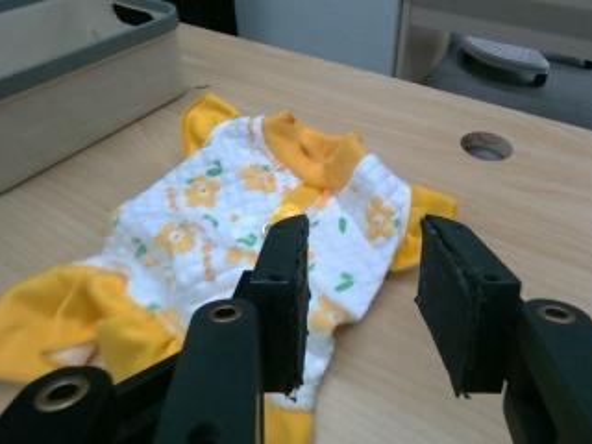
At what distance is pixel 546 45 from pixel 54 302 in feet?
4.490

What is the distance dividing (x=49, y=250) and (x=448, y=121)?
377mm

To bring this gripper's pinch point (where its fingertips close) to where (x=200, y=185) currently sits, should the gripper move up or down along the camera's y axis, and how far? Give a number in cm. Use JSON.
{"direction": "up", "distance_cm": 3.4}

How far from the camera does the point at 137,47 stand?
1.298 ft

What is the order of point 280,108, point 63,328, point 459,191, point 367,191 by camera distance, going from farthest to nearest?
1. point 280,108
2. point 459,191
3. point 367,191
4. point 63,328

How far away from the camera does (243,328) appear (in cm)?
6.6

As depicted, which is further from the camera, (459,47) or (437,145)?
(459,47)

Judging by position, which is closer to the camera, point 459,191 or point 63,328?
point 63,328

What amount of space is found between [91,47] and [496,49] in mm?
1717

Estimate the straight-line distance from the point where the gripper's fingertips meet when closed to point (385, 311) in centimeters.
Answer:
15.6

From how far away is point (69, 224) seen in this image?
33.1 cm

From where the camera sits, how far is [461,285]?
7.3 centimetres

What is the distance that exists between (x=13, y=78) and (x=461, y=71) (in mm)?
1731

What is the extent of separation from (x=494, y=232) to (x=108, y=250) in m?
0.279

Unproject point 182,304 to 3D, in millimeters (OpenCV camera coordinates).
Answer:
(-65, 48, 240)

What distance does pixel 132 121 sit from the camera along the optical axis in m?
0.432

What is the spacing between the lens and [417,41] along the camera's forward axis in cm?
143.9

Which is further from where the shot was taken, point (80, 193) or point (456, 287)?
point (80, 193)

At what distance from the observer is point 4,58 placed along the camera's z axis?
18.27 inches

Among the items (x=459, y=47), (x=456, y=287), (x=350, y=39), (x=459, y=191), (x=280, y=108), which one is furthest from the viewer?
(x=459, y=47)

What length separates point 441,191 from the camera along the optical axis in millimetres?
332

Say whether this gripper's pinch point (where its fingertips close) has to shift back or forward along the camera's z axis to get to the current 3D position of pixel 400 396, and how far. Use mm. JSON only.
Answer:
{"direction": "forward", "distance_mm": 105}

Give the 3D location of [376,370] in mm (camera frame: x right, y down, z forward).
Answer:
(46, 85, 227)

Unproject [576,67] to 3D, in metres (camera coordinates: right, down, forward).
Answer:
(1.227, -0.678, 1.647)

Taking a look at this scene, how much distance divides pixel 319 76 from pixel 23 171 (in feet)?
1.056

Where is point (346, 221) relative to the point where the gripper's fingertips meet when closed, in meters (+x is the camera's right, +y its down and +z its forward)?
(0.019, -0.007, 0.178)

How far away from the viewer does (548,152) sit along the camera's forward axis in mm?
362
